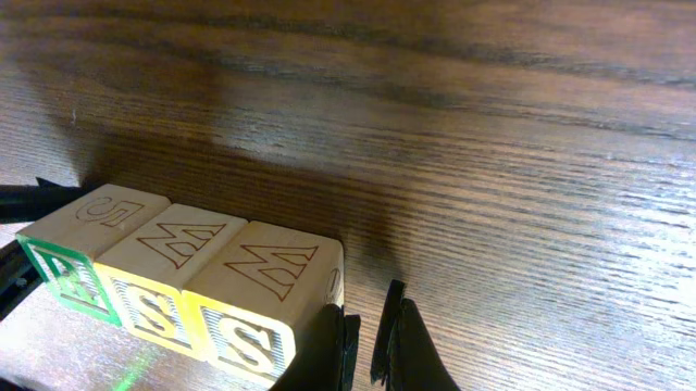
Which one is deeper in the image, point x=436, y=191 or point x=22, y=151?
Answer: Point x=22, y=151.
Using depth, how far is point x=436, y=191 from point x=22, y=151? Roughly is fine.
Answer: 159mm.
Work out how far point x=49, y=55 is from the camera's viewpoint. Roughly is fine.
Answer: 107mm.
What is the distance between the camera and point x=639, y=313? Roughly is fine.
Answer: 80mm.
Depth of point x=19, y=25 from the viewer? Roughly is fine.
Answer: 105mm.
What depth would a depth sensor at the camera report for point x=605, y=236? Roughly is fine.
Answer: 74mm.
